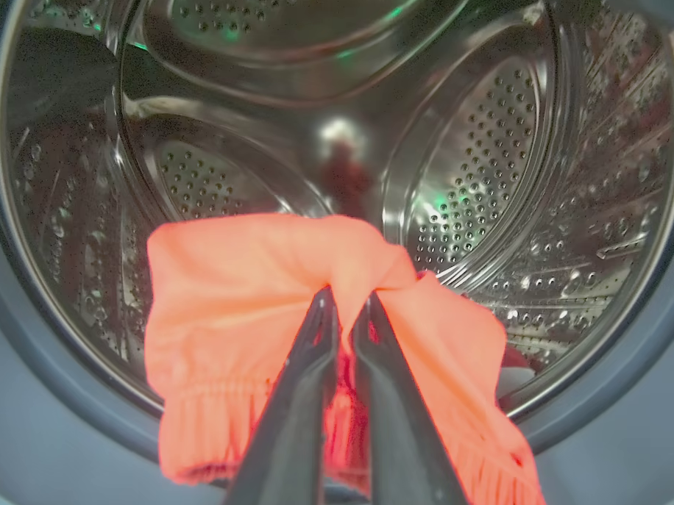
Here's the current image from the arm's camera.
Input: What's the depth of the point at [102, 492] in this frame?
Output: 0.16m
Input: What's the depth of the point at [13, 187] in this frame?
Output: 0.15m
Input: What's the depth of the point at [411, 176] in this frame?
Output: 0.42m
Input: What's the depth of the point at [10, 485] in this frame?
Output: 0.13m
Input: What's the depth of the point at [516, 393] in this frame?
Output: 0.22m
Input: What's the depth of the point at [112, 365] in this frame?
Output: 0.21m
